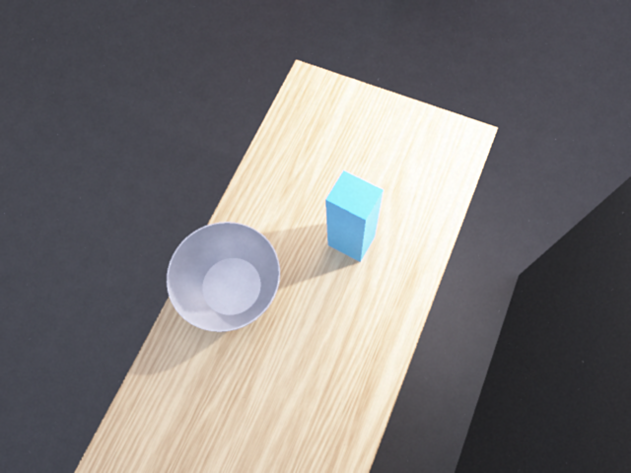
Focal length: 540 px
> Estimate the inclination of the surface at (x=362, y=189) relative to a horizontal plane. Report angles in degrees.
0°.
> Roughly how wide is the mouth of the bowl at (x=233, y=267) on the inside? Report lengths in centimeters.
21.5 cm.
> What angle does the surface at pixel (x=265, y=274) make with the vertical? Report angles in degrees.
38°.
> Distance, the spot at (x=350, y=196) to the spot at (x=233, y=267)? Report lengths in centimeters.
34.1 cm.
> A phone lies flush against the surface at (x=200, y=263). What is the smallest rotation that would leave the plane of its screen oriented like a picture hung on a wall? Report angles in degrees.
38°.
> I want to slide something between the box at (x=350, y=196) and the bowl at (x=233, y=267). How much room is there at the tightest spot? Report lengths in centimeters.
10.9 cm.
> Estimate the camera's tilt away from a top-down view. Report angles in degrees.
20°.
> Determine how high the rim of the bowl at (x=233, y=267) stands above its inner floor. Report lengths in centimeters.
8.5 cm.
